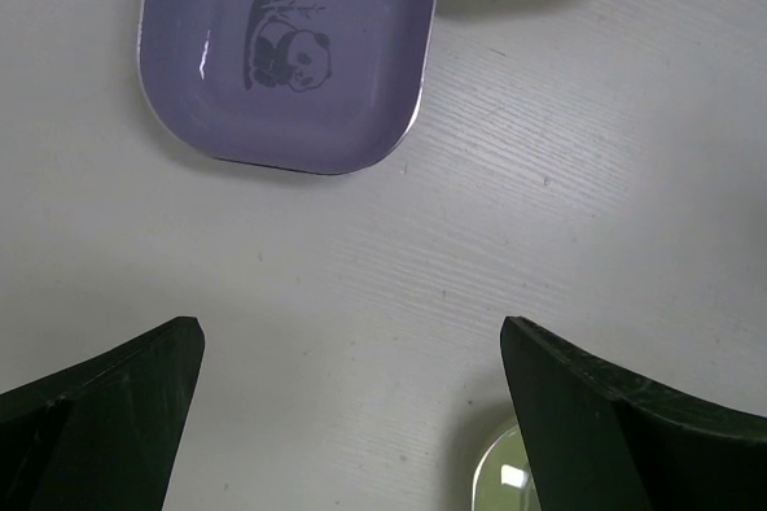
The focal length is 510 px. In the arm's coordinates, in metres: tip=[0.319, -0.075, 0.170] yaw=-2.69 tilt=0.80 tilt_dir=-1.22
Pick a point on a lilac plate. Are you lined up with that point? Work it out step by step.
Lilac plate: at (289, 62)
Where the gripper would land, going straight down: (332, 275)
Error right in the picture ≈ -0.024 m
Error up in the picture ≈ 0.120 m
Picture right, in the arm's axes = (cos(yaw), sin(yaw)) = (cos(-2.69), sin(-2.69)) = (-0.900, -0.436)
Picture up, in the arm's axes = (-sin(yaw), cos(yaw)) = (0.436, -0.900)
Move = error right × picture right + error up × picture up = -0.024 × (-0.900, -0.436) + 0.120 × (0.436, -0.900) = (0.074, -0.098) m
Target = tip + move = (0.319, -0.075) + (0.074, -0.098) = (0.393, -0.173) m
Distance to move = √(0.074² + (-0.098)²) = 0.123 m
Lined up (within 0.02 m)? 0.123 ≥ 0.02, so no
